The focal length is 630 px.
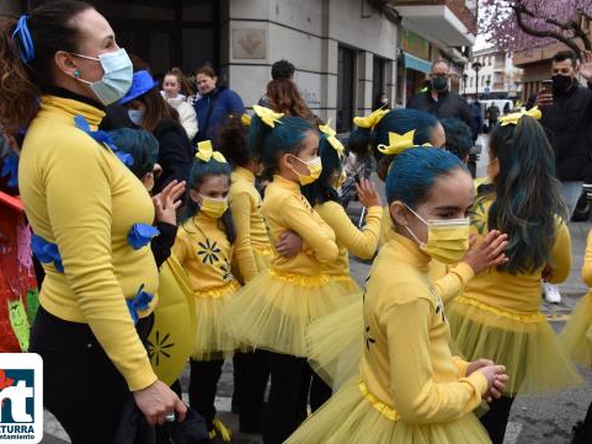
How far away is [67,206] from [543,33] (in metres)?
15.8

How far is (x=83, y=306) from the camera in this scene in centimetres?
171

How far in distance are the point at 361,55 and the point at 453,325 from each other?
14587 millimetres

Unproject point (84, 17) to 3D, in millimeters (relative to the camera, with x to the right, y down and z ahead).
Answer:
(-622, -600, 1843)

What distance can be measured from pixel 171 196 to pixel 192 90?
18.2ft

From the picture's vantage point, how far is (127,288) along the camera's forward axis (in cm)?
192

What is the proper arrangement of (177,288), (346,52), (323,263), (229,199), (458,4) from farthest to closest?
(458,4), (346,52), (229,199), (323,263), (177,288)

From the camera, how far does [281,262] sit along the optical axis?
121 inches

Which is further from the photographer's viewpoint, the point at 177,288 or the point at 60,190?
the point at 177,288

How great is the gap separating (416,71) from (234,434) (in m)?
27.0

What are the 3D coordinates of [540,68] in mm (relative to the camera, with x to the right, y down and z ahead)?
(19793, -12432, 50682)

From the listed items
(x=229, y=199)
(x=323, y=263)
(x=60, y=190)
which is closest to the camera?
(x=60, y=190)

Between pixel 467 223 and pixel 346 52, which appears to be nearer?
pixel 467 223

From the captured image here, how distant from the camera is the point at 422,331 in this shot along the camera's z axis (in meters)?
1.74

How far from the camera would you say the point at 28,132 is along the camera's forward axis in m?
1.82

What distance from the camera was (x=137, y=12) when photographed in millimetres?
10330

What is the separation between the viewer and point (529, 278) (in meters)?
2.68

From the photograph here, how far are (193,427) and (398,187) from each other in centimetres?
101

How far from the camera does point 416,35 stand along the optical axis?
2673 centimetres

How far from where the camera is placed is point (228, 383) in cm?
426

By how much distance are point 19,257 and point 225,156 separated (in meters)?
1.84

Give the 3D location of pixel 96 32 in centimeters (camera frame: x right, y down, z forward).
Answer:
(-59, -56, 186)

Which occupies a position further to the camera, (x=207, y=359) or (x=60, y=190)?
(x=207, y=359)
